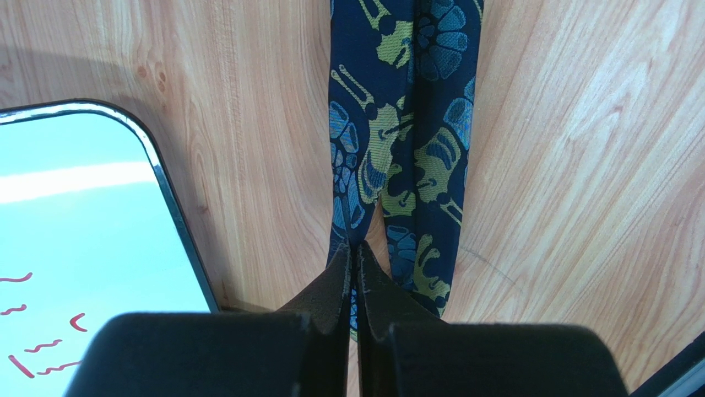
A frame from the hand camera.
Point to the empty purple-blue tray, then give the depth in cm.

This photo doesn't show any empty purple-blue tray.

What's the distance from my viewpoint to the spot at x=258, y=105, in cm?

Roughly 16.2 cm from the viewpoint.

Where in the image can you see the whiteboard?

x=82, y=248

